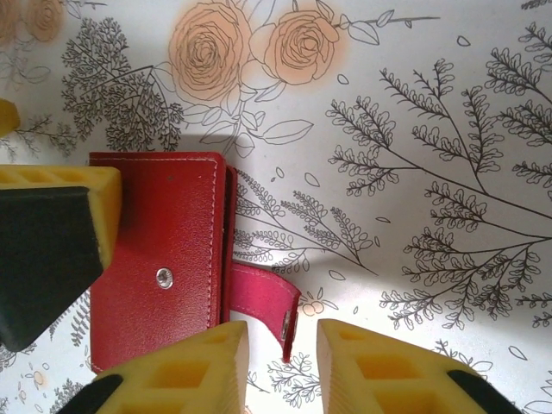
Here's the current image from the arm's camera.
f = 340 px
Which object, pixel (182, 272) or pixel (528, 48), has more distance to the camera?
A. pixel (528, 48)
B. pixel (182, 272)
B
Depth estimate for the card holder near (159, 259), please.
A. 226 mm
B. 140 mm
B
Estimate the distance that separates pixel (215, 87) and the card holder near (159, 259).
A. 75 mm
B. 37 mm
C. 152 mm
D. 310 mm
A
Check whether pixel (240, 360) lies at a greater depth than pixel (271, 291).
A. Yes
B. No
B
